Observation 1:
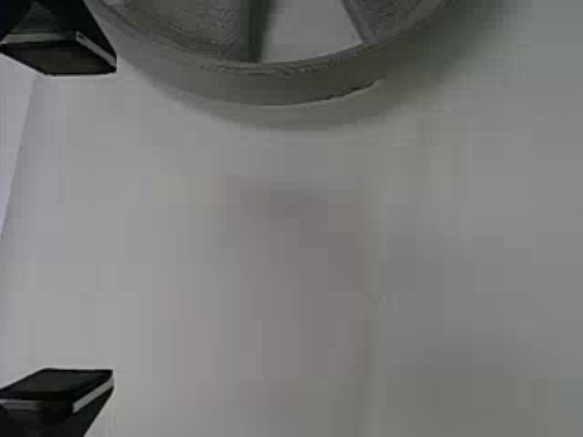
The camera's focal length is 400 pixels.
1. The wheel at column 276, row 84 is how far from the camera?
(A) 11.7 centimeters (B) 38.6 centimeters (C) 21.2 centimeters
C
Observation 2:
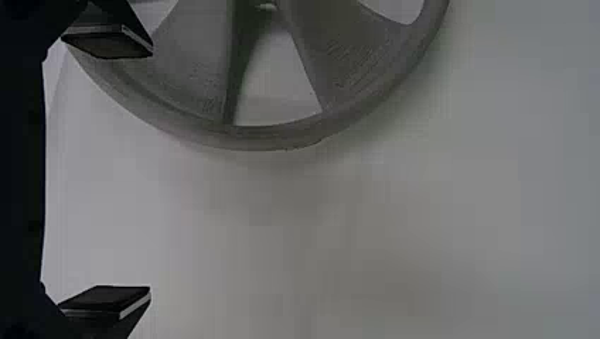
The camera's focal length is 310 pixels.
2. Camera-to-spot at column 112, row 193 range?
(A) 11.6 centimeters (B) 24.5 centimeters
B
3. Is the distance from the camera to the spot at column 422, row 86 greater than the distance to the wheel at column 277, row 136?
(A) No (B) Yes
B
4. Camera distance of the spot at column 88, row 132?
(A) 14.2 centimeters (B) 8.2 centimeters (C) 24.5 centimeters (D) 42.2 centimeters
C
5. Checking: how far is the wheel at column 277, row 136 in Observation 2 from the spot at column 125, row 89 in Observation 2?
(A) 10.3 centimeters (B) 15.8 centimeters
A
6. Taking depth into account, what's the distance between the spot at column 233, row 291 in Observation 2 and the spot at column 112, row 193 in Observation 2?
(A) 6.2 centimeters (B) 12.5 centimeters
B
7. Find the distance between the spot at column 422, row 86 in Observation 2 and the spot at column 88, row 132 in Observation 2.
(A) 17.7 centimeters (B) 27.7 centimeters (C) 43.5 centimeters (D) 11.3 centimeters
B
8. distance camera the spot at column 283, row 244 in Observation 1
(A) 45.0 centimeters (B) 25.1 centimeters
B
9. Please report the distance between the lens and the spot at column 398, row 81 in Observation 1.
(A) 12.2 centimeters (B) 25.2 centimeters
B
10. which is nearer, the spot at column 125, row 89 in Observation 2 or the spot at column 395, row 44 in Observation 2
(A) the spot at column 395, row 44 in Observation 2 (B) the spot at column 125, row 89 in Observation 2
B
